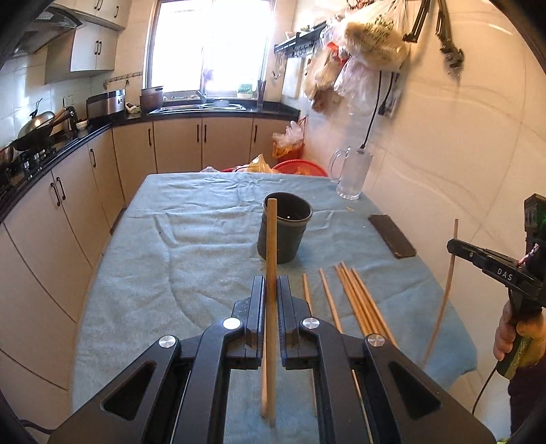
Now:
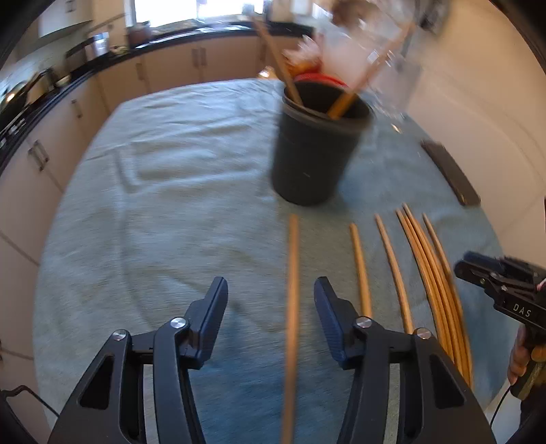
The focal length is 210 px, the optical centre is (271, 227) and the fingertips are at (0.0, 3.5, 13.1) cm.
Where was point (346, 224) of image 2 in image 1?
[300, 273]
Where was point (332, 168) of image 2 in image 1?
[290, 243]
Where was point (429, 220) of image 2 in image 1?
[357, 270]
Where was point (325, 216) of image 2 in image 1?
[288, 269]
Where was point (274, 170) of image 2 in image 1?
[260, 243]
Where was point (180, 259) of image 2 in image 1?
[208, 286]
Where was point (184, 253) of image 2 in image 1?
[210, 283]
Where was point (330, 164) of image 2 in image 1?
[288, 241]
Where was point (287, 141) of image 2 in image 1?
[266, 229]
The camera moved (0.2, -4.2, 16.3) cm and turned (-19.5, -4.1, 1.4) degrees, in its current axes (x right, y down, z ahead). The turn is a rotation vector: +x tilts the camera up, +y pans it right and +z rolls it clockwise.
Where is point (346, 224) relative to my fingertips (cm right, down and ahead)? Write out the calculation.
Match in image 1: (300, 273)
Lens distortion: too large to triangulate
Depth by eye ≈ 20.0 cm
Right of the camera ≈ 7.5 cm
Down from the camera ≈ -0.3 cm
Offset = (right, down, depth) − fingertips = (7.5, -0.3, 20.0) − (0.0, 3.5, 13.1) = (7.5, -3.8, 6.9) cm
Between the fingers? no
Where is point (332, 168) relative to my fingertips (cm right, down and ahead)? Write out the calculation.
Match in image 1: (290, 243)
Lens distortion: too large to triangulate
Depth by eye ≈ 16.8 cm
Right of the camera ≈ 5.2 cm
Down from the camera ≈ -5.0 cm
Offset = (right, down, depth) − fingertips = (5.2, -5.0, 16.8) − (0.0, 3.5, 13.1) = (5.2, -8.5, 3.7) cm
Between the fingers? no
